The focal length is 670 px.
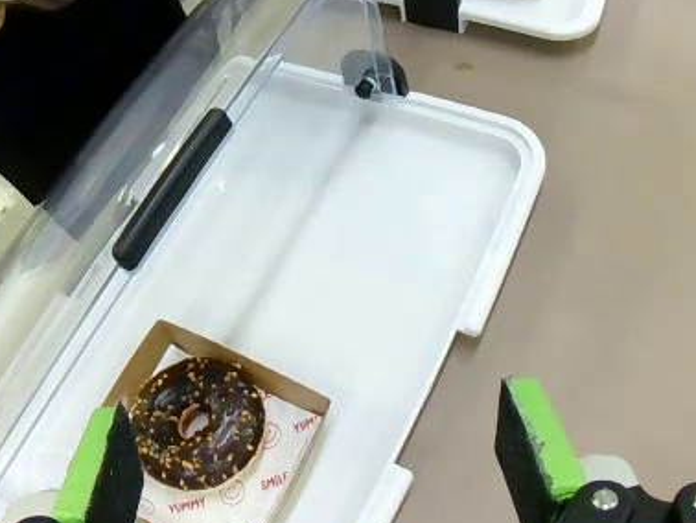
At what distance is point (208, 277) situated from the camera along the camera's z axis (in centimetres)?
50.6

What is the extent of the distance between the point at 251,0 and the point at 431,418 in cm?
29.8

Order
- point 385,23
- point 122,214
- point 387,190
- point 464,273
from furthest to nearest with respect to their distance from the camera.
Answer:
1. point 385,23
2. point 387,190
3. point 464,273
4. point 122,214

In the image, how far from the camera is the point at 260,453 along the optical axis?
0.427 meters

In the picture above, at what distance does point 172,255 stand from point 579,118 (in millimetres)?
356

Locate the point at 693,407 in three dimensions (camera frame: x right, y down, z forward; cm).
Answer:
(23.8, 10.4, 41.1)

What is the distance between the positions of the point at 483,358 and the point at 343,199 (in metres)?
0.166

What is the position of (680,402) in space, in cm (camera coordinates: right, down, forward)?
(22.9, 10.0, 41.5)

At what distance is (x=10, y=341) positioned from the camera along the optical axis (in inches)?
12.14

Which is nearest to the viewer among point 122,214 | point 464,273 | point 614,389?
point 122,214

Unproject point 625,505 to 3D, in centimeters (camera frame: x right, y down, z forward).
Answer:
(4.3, 3.8, 9.3)

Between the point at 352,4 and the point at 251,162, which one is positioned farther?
the point at 251,162

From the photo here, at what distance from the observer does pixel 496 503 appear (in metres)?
0.405

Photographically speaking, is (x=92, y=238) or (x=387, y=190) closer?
(x=92, y=238)

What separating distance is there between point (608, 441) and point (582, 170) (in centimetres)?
21.5

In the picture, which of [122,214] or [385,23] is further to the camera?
[385,23]

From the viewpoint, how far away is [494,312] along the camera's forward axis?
0.466m

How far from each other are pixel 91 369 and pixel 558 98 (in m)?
0.443

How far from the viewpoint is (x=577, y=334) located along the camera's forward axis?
0.449m

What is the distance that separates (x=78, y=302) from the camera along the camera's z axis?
30.5 centimetres

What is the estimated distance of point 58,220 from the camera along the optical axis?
13.52 inches

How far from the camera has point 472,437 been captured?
1.402 ft

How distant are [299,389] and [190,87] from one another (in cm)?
20.5
